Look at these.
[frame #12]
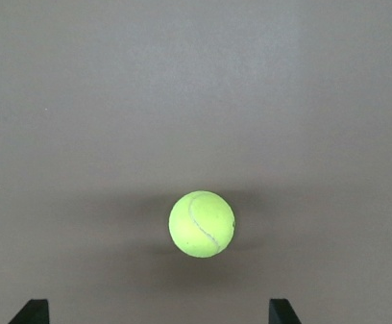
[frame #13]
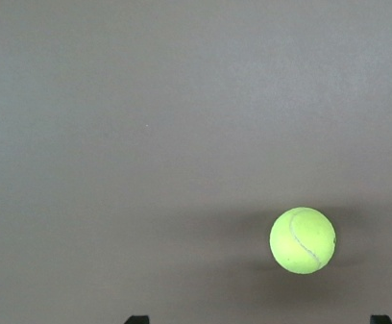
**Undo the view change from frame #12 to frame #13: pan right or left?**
right

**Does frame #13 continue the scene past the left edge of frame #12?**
yes

